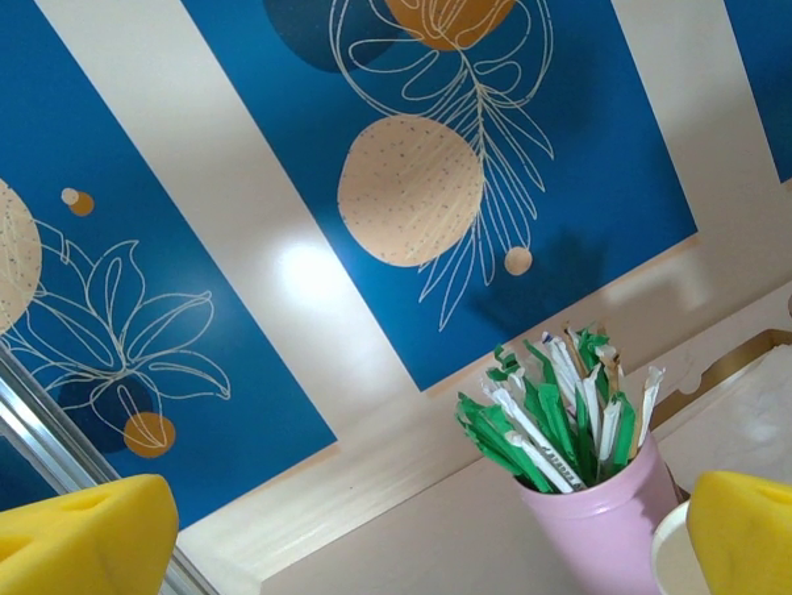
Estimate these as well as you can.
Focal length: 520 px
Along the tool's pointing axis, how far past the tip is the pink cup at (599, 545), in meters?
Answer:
Approximately 0.185 meters.
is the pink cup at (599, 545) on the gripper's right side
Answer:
Yes.
